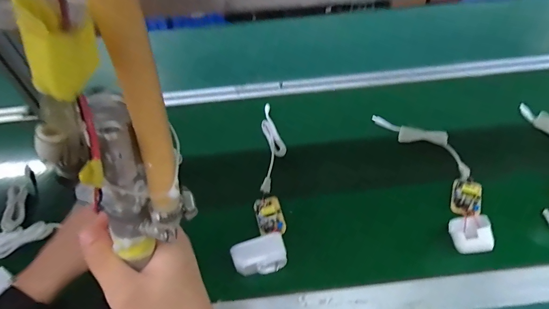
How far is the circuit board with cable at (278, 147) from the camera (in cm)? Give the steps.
Edges: (268, 103), (268, 234)
True size ~ 22.0 cm
Size in pixels = 234 - 103 = 131 px
Focal length ~ 320 px
Depth = focal length * true size / size in pixels = 320 * 22.0 / 131 = 53.7 cm
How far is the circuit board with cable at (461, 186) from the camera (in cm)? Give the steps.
Edges: (379, 116), (467, 216)
True size ~ 22.2 cm
Size in pixels = sqrt((467 - 379)**2 + (216 - 116)**2) = 133 px
Depth = focal length * true size / size in pixels = 320 * 22.2 / 133 = 53.4 cm
